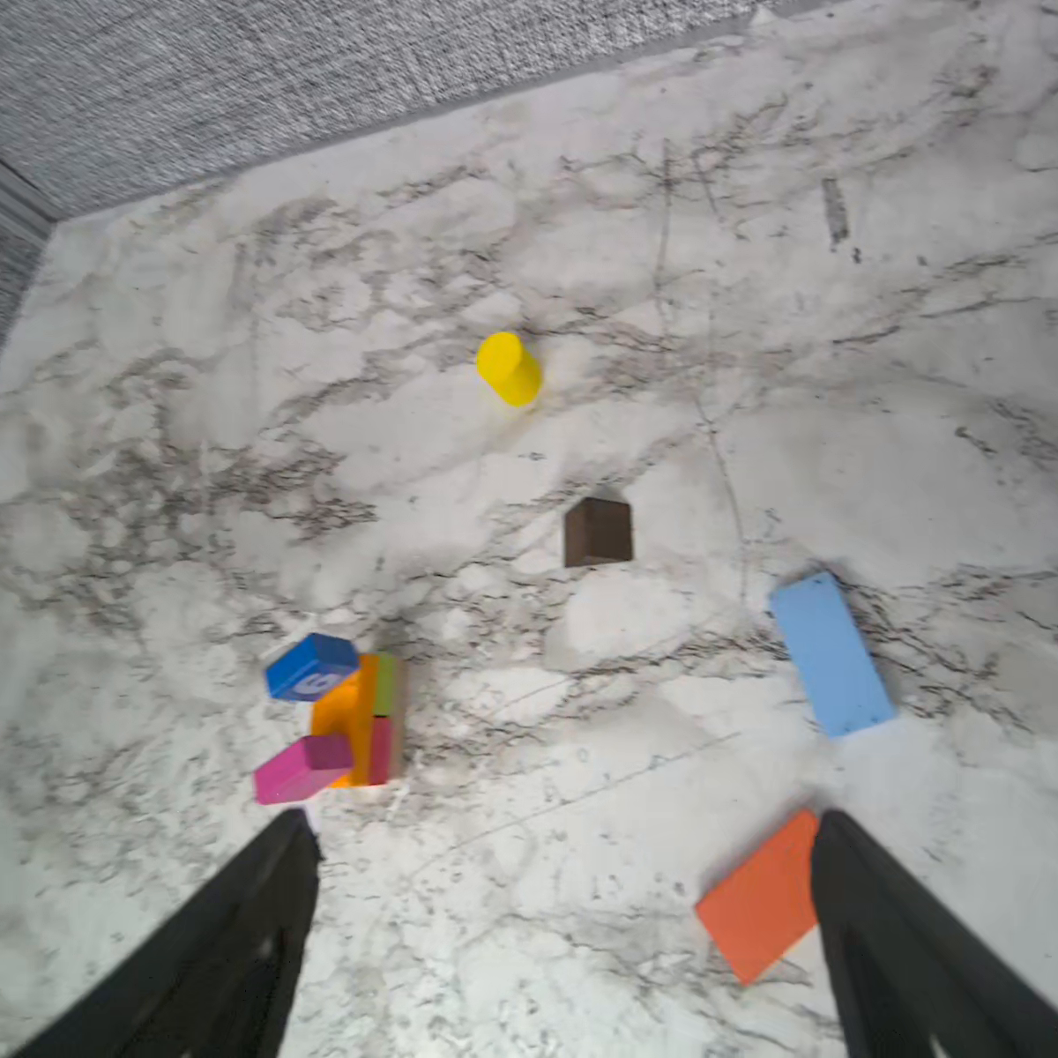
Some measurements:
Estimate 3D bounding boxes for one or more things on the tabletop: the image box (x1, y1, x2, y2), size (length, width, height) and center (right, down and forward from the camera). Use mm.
brown cube: [564, 498, 633, 568]; [34, 30, 19]; [35, 1, 305] mm
yellow cylinder: [476, 332, 542, 406]; [29, 29, 30]; [-8, -87, 348] mm

